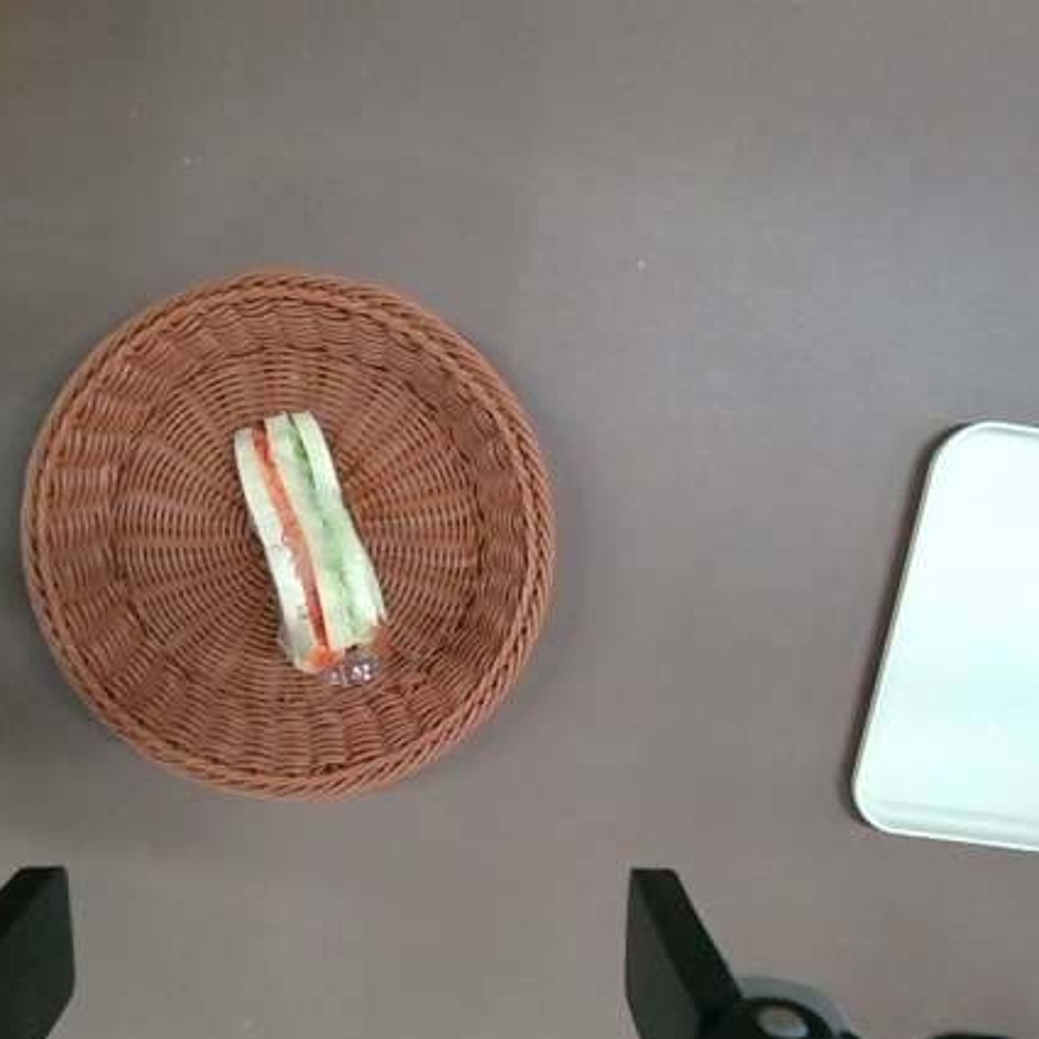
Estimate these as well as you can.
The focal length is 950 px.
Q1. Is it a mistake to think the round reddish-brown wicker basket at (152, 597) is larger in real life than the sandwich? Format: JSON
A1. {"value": "no"}

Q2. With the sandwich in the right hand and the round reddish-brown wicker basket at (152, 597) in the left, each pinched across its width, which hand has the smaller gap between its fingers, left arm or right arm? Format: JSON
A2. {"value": "right arm"}

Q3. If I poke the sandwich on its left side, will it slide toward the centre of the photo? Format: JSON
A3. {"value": "yes"}

